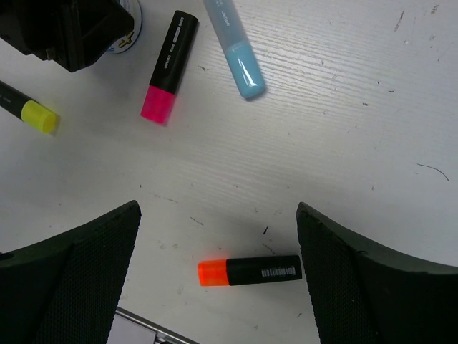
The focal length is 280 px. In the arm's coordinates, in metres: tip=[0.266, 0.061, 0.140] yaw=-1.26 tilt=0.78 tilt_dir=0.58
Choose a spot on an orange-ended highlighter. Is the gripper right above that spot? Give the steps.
Orange-ended highlighter: at (265, 269)
Going straight down, the gripper lands at: (256, 175)
Offset right in the image ≈ 0.012 m
Offset up in the image ≈ -0.089 m
Image right, in the arm's axes = (cos(yaw), sin(yaw)) = (cos(-1.26), sin(-1.26)) = (0.306, -0.952)
Image up, in the arm's axes = (-sin(yaw), cos(yaw)) = (0.952, 0.306)
Move = offset right × image right + offset up × image up = 0.012 × (0.306, -0.952) + (-0.089) × (0.952, 0.306) = (-0.081, -0.039) m
New position = tip + move = (0.266, 0.061) + (-0.081, -0.039) = (0.185, 0.022) m
Distance to move = √((-0.081)² + (-0.039)²) = 0.090 m
Lined up (within 0.02 m)? 0.090 ≥ 0.02, so no
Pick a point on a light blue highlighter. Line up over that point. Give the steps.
Light blue highlighter: at (237, 49)
Going straight down, the gripper lands at: (256, 175)
Offset right in the image ≈ -0.016 m
Offset up in the image ≈ 0.112 m
Image right, in the arm's axes = (cos(yaw), sin(yaw)) = (cos(-1.26), sin(-1.26)) = (0.306, -0.952)
Image up, in the arm's axes = (-sin(yaw), cos(yaw)) = (0.952, 0.306)
Move = offset right × image right + offset up × image up = -0.016 × (0.306, -0.952) + 0.112 × (0.952, 0.306) = (0.102, 0.050) m
New position = tip + move = (0.266, 0.061) + (0.102, 0.050) = (0.368, 0.111) m
Distance to move = √(0.102² + 0.050²) = 0.114 m
Already lined up (within 0.02 m)? 0.114 ≥ 0.02, so no
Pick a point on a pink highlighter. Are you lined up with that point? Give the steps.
Pink highlighter: at (164, 84)
Going straight down, the gripper lands at: (256, 175)
Offset right in the image ≈ -0.087 m
Offset up in the image ≈ 0.086 m
Image right, in the arm's axes = (cos(yaw), sin(yaw)) = (cos(-1.26), sin(-1.26)) = (0.306, -0.952)
Image up, in the arm's axes = (-sin(yaw), cos(yaw)) = (0.952, 0.306)
Move = offset right × image right + offset up × image up = -0.087 × (0.306, -0.952) + 0.086 × (0.952, 0.306) = (0.055, 0.109) m
New position = tip + move = (0.266, 0.061) + (0.055, 0.109) = (0.321, 0.170) m
Distance to move = √(0.055² + 0.109²) = 0.122 m
Lined up (within 0.02 m)? 0.122 ≥ 0.02, so no
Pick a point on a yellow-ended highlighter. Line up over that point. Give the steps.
Yellow-ended highlighter: at (15, 102)
Going straight down, the gripper lands at: (256, 175)
Offset right in the image ≈ -0.273 m
Offset up in the image ≈ 0.074 m
Image right, in the arm's axes = (cos(yaw), sin(yaw)) = (cos(-1.26), sin(-1.26)) = (0.306, -0.952)
Image up, in the arm's axes = (-sin(yaw), cos(yaw)) = (0.952, 0.306)
Move = offset right × image right + offset up × image up = -0.273 × (0.306, -0.952) + 0.074 × (0.952, 0.306) = (-0.013, 0.283) m
New position = tip + move = (0.266, 0.061) + (-0.013, 0.283) = (0.253, 0.344) m
Distance to move = √((-0.013)² + 0.283²) = 0.283 m
Already lined up (within 0.02 m)? 0.283 ≥ 0.02, so no
